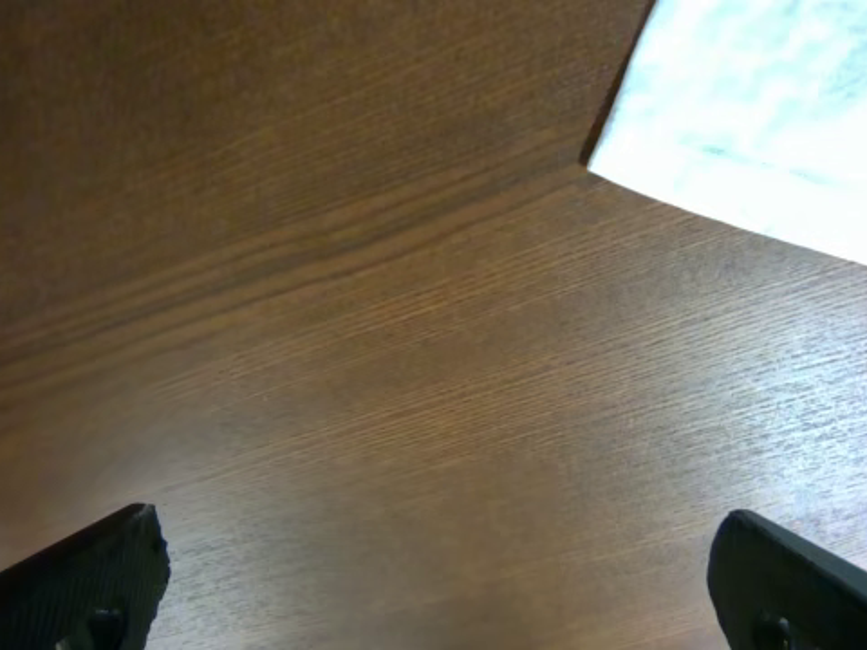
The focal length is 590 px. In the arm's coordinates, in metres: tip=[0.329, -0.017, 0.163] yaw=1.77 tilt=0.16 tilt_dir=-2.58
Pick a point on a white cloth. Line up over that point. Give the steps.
White cloth: at (813, 120)
Where the gripper would land: (461, 292)
Gap right in the image ≈ 0.138 m
Gap up in the image ≈ 0.074 m
Image right, in the arm's axes = (cos(yaw), sin(yaw)) = (cos(1.77), sin(1.77)) = (-0.198, 0.980)
Image up, in the arm's axes = (-sin(yaw), cos(yaw)) = (-0.980, -0.198)
Move = gap right × image right + gap up × image up = 0.138 × (-0.198, 0.980) + 0.074 × (-0.980, -0.198) = (-0.100, 0.121) m
Target = tip + move = (0.329, -0.017) + (-0.100, 0.121) = (0.229, 0.104) m
Distance to move = √((-0.100)² + 0.121²) = 0.157 m
Lined up already (within 0.02 m)? 0.157 ≥ 0.02, so no
